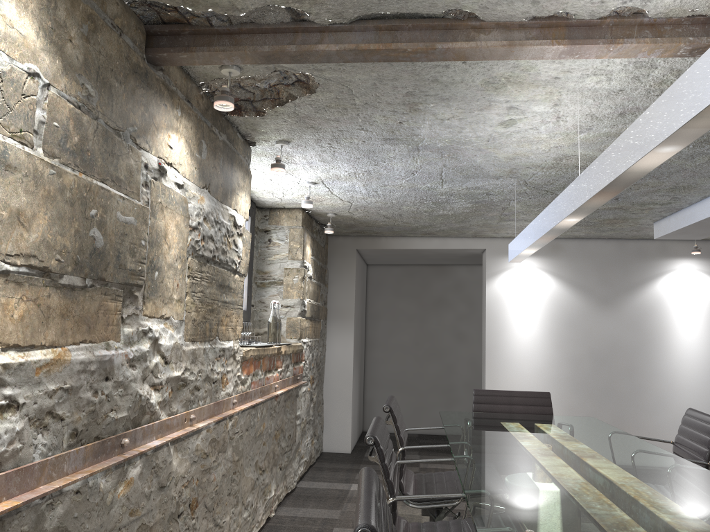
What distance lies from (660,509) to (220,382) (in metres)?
1.84

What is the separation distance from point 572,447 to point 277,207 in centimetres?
304

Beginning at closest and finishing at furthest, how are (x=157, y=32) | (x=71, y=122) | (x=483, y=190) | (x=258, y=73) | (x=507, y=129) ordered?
(x=71, y=122), (x=157, y=32), (x=258, y=73), (x=507, y=129), (x=483, y=190)

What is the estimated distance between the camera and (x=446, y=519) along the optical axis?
3.92 metres

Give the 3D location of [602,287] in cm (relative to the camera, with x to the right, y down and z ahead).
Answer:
(239, 21, 594)

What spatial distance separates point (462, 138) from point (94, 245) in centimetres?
196

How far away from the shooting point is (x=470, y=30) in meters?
1.97

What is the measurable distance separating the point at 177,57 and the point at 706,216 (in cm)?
369

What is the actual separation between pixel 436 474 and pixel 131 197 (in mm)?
2183

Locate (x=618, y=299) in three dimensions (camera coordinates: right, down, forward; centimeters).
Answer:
(253, 32, 591)

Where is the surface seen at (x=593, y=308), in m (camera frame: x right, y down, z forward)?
(2.30, 0.41, 5.93)

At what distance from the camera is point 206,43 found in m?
2.05

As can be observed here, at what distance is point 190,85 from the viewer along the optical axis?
7.88 ft

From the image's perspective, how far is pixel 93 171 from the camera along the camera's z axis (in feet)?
5.55

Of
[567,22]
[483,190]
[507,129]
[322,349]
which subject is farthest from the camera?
[322,349]

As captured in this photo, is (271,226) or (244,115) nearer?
(244,115)

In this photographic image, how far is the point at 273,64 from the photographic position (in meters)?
2.30

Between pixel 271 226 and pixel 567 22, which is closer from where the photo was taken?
pixel 567 22

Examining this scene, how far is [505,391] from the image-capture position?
12.6 ft

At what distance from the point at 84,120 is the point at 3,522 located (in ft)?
3.28

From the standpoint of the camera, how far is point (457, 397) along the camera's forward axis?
7.28m

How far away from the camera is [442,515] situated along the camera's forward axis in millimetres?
2841

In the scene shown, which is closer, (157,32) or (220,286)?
(157,32)
